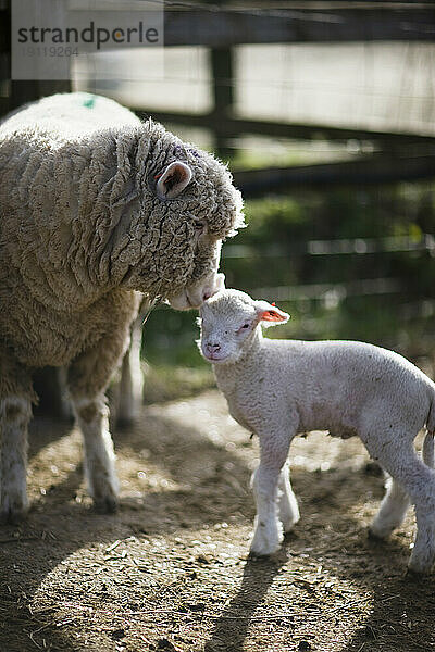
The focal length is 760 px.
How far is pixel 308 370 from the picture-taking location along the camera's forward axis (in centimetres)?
319

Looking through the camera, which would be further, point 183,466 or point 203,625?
point 183,466

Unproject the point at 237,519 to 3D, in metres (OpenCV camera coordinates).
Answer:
(0.10, 0.94, 3.71)

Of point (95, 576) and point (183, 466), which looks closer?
point (95, 576)

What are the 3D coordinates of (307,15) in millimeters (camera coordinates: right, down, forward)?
(623, -2157, 5297)

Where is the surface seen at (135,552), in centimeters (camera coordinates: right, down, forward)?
(-35, 97, 327)

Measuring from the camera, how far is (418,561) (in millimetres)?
3031

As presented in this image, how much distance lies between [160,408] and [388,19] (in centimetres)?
318

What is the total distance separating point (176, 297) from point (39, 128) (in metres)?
0.97

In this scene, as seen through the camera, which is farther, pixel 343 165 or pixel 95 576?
pixel 343 165

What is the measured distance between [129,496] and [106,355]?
779 millimetres

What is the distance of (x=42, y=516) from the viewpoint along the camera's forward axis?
356 centimetres

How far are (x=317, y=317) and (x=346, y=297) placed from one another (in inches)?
12.0

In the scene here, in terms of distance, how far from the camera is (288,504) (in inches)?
137

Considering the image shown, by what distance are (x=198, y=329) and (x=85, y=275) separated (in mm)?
3124

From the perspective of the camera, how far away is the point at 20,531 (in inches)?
132

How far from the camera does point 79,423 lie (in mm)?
3777

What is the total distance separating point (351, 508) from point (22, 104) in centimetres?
287

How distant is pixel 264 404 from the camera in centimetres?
318

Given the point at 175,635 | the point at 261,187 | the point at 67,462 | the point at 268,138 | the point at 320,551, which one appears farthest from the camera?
the point at 268,138

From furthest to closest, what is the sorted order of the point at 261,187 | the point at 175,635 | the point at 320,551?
the point at 261,187 > the point at 320,551 > the point at 175,635

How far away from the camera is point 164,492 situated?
13.2 ft

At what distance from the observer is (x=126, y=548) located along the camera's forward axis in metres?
3.30
